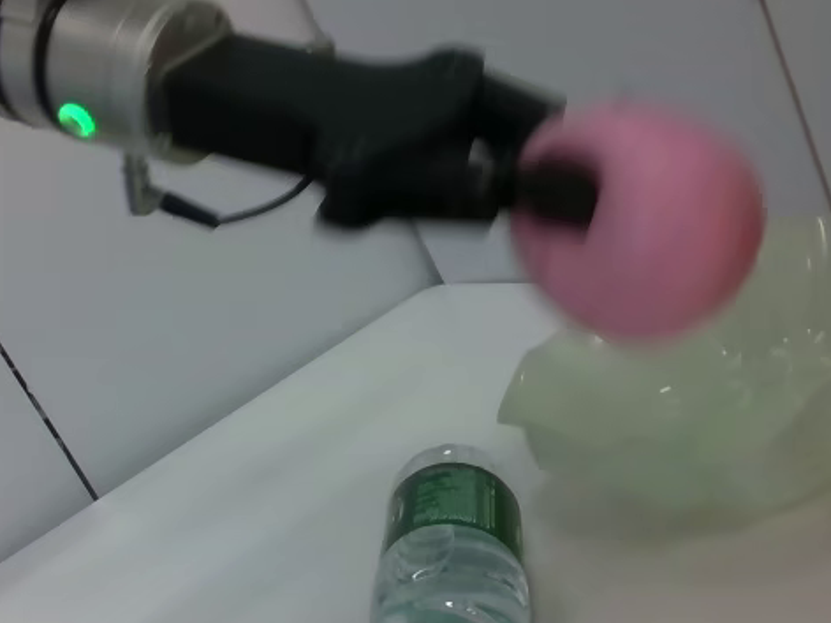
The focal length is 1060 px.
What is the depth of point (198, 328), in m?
0.90
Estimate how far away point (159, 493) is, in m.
0.80
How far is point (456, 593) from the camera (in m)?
0.38
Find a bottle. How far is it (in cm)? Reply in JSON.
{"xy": [451, 611], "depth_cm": 37.3}
